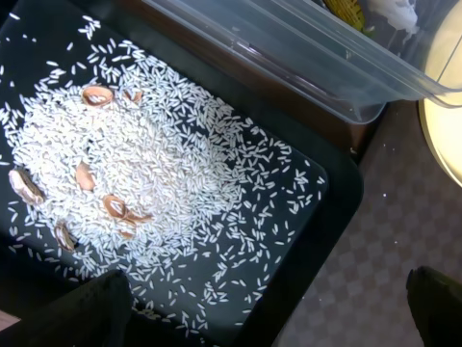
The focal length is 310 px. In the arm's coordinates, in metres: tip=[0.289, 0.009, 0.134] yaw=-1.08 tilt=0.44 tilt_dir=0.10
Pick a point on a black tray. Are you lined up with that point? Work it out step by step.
Black tray: pixel (306, 255)
Spot straight below the gripper: (232, 209)
Error right in the picture ≈ 0.055 m
Error up in the picture ≈ -0.035 m
Picture right, in the arm's axes = (cos(yaw), sin(yaw)) = (cos(-1.08), sin(-1.08)) = (0.471, -0.882)
Picture up, in the arm's axes = (-sin(yaw), cos(yaw)) = (0.882, 0.471)
Move = error right × picture right + error up × picture up = 0.055 × (0.471, -0.882) + (-0.035) × (0.882, 0.471) = (-0.005, -0.065) m
Goal = tip + move = (0.289, 0.009) + (-0.005, -0.065) = (0.284, -0.056) m
Distance to move = √((-0.005)² + (-0.065)²) = 0.065 m
Lined up (within 0.02 m)? 0.065 ≥ 0.02, so no
